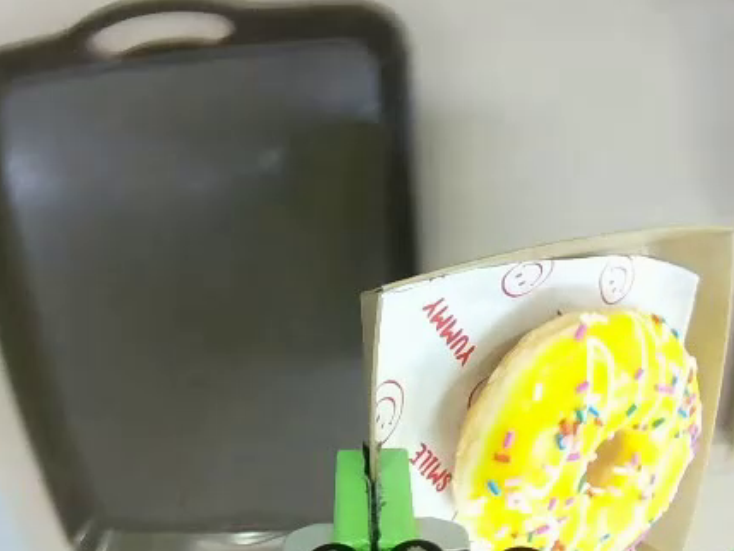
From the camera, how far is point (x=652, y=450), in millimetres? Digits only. 175
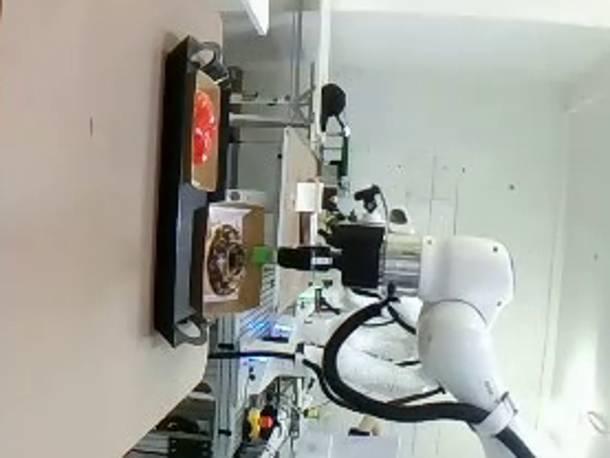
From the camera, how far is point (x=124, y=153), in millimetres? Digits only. 812
